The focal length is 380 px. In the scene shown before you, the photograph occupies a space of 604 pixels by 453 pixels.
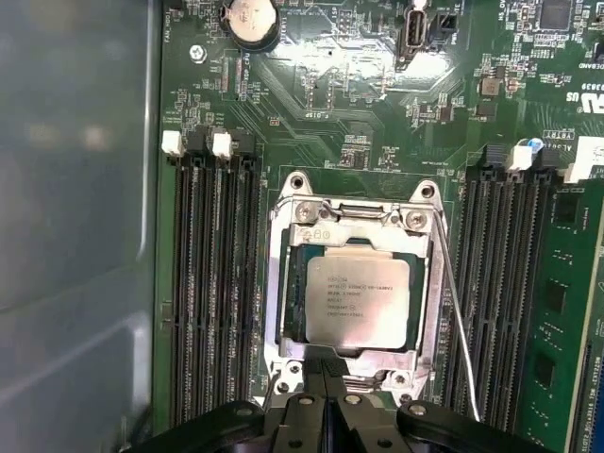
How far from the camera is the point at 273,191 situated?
0.166m

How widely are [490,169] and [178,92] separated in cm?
13.5

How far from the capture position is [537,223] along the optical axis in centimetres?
15.6

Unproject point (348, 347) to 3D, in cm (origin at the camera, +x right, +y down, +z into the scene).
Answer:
(2.1, 5.1, 16.4)

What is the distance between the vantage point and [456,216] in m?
0.162

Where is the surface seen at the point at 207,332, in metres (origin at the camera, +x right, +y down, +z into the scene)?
(-0.043, 0.047, 0.174)

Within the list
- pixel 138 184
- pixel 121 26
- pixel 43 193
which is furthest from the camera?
pixel 138 184

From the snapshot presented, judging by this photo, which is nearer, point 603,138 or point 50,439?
point 50,439

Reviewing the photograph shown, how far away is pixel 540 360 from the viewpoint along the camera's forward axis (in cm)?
15.3

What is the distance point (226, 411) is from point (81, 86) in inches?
4.23

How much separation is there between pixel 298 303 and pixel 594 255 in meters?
0.112

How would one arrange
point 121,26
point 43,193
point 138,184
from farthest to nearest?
point 138,184, point 121,26, point 43,193

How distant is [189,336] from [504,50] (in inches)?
7.34

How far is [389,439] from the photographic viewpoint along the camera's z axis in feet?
0.282

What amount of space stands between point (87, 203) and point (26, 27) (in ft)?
0.171

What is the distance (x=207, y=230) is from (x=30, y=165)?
76 millimetres

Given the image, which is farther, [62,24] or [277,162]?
[277,162]

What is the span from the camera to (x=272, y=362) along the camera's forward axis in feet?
0.567

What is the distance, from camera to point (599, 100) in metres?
0.154

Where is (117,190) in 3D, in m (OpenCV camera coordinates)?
(-0.070, -0.016, 0.143)

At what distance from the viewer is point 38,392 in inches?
4.34

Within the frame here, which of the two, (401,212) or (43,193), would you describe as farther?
(401,212)

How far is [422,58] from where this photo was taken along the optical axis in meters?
0.157
